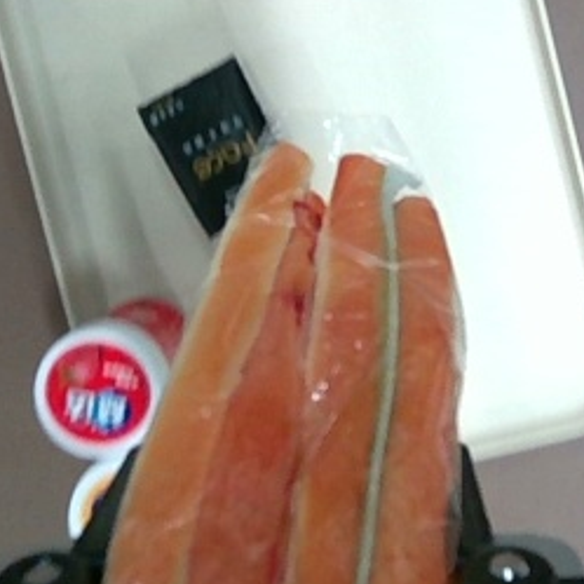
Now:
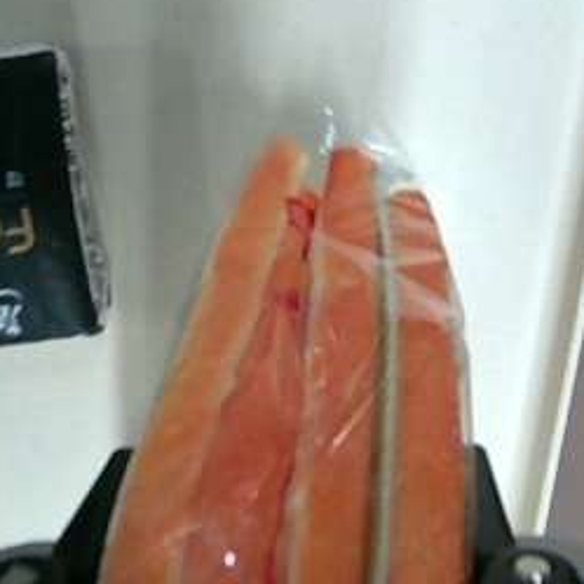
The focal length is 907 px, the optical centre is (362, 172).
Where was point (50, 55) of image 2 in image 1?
[233, 60]
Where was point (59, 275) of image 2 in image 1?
hidden
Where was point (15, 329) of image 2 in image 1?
hidden
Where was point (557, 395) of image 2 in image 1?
[576, 151]
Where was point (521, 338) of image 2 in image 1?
[540, 126]
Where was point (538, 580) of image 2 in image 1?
on the gripper
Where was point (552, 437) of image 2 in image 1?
out of view
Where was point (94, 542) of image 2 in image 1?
on the gripper
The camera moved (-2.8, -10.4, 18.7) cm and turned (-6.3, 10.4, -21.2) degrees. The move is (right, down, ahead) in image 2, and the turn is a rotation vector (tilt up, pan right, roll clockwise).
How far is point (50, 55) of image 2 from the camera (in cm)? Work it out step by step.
Match in image 1: (233, 60)
Lens distortion: small
With the camera's turn undone = (233, 60) rotated by (6.3, -10.4, 21.2) degrees = (130, -121)
Disparity in y = -121 - 55 = -176 px
Pixels from centre = -121 - 172 = -293 px
Depth = (focal length · move down - pixels from centre · move ahead) / disparity = (907 · (-10.4) - (-293) · 18.7) / (-176) = (-9432.8 - (-5479.1)) / (-176) = -3953.7 / (-176) = 22.5 cm
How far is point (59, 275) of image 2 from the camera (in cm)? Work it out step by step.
Match in image 1: hidden, so can't triangulate
Depth ≈ 22.2 cm
